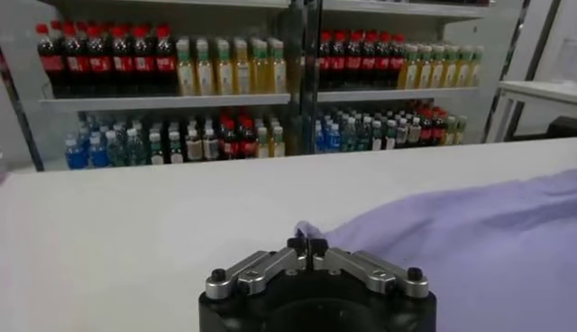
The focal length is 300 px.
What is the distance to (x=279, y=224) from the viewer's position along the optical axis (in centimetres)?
32.9

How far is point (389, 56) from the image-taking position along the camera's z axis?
131.6cm

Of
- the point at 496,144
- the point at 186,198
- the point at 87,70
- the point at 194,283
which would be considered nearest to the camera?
the point at 194,283

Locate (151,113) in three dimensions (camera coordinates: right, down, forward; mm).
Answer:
(-627, -263, 1356)

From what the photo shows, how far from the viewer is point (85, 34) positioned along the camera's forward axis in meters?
1.015

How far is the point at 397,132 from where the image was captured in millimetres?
1463

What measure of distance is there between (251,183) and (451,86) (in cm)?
141.8

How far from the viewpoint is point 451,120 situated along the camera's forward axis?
151.8cm

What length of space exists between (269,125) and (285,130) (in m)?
0.093

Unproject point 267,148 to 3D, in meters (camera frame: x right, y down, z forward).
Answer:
(-0.095, -0.099, 1.322)

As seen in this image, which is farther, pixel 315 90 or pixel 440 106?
pixel 440 106

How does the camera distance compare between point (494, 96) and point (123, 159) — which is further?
point (494, 96)

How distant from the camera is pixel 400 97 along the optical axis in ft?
4.527

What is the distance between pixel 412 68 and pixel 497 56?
16.66 inches

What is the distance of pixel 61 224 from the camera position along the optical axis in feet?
1.034

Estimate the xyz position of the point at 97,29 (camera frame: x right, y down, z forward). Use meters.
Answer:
(-0.667, -0.493, 1.028)

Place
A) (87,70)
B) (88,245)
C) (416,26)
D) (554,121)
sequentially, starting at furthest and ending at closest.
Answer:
(554,121) > (416,26) > (87,70) > (88,245)

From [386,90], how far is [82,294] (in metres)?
1.336

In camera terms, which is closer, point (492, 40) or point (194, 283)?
point (194, 283)

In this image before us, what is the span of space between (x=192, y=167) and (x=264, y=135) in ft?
2.859

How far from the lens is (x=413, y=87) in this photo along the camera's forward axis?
1.403 metres

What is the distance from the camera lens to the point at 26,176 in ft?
1.307

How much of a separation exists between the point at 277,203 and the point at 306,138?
921 mm
